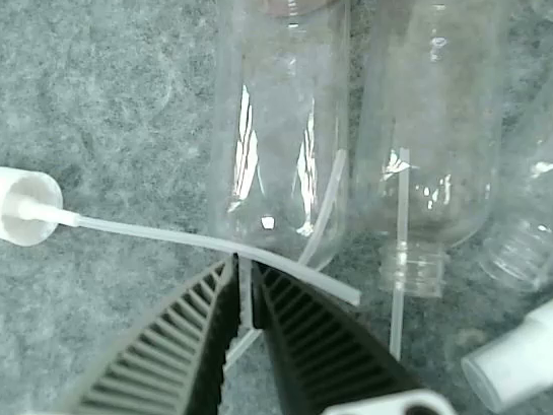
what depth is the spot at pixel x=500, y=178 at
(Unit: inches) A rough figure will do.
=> 6 inches
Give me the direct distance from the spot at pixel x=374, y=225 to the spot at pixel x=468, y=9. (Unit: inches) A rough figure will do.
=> 3 inches
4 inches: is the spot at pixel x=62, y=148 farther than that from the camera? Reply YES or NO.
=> YES
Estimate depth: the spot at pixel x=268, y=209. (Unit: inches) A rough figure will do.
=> 6 inches
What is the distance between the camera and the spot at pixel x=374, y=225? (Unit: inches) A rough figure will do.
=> 6 inches
